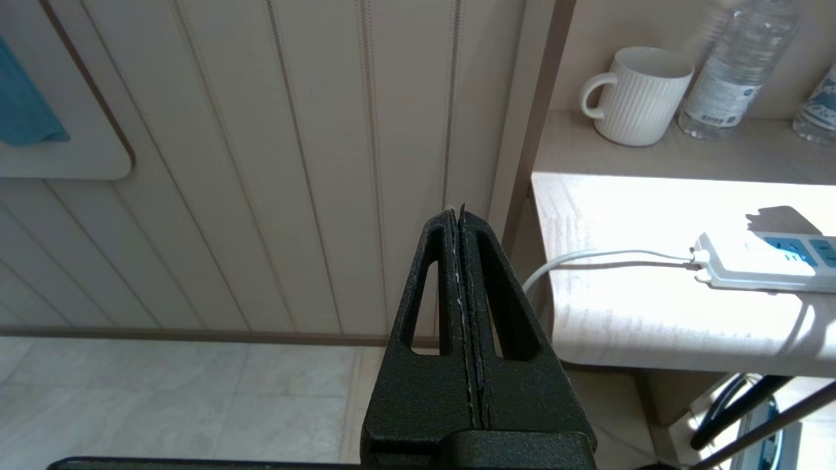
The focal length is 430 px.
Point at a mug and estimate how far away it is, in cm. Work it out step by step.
Pixel: (634, 72)
Edges: (609, 139), (655, 47)
Size in pixels = sqrt((655 - 609)^2 + (139 - 47)^2) = 103 px
Physical size: about 13.4 cm
Depth = focal length * physical size / size in pixels = 430 * 13.4 / 103 = 55.9 cm
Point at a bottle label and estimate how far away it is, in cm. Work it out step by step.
Pixel: (718, 102)
Edges: (714, 126), (726, 81)
Size in pixels = sqrt((726 - 714)^2 + (126 - 81)^2) = 47 px
Physical size: about 5.9 cm
Depth = focal length * physical size / size in pixels = 430 * 5.9 / 47 = 54.0 cm
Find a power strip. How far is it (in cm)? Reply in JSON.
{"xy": [747, 260], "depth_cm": 42.2}
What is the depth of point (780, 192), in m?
0.54
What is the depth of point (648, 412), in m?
1.17
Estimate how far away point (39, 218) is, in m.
0.93
